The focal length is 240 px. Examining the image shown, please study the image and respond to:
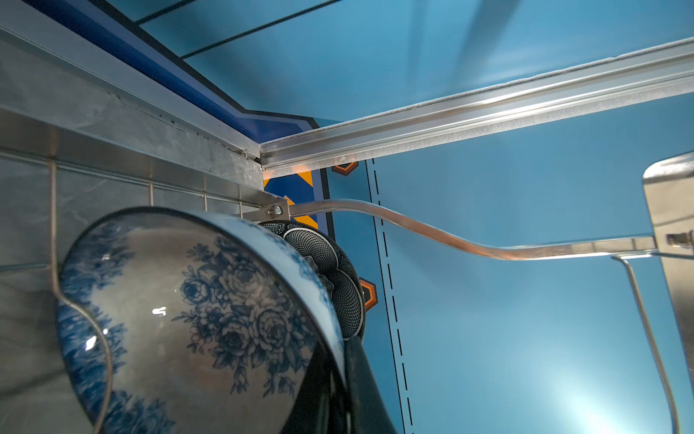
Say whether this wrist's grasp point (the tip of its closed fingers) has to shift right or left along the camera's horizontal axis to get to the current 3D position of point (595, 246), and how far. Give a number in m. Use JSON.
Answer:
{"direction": "right", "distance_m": 0.181}

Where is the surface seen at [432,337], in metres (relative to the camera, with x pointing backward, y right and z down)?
(-0.346, 0.132, 0.167)

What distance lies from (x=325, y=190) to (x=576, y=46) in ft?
1.09

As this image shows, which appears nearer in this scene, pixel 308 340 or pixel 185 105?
pixel 308 340

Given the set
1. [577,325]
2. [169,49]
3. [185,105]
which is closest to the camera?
[169,49]

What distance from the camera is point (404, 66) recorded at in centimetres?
25.1

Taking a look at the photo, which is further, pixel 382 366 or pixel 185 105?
pixel 382 366

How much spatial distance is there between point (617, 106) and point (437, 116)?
222 millimetres

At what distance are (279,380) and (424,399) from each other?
0.32 meters

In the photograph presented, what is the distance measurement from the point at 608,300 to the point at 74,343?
1.614ft

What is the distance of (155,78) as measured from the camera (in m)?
0.21

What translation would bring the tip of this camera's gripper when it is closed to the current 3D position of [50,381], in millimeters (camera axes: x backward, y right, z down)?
(-16, -133, 22)

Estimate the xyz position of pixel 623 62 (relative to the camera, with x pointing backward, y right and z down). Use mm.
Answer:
(-284, 332, -163)

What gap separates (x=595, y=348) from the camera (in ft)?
1.00

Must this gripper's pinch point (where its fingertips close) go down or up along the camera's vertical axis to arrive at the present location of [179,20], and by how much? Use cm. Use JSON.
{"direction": "up", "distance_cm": 17.3}

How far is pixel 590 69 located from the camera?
0.29 meters

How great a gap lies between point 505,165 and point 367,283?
24.8cm

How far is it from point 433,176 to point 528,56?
158 mm

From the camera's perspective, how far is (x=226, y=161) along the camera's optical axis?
26.2cm

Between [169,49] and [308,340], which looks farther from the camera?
[169,49]

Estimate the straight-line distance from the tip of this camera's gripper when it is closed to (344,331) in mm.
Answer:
80

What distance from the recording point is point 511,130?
0.34m

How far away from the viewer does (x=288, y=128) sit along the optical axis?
342 millimetres

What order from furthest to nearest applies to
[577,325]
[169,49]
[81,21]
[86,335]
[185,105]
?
[577,325] → [185,105] → [169,49] → [81,21] → [86,335]

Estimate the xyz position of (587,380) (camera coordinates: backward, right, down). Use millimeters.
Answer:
(-305, 311, 197)

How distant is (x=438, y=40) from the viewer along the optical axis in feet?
0.73

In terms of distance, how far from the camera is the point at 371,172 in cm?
37.5
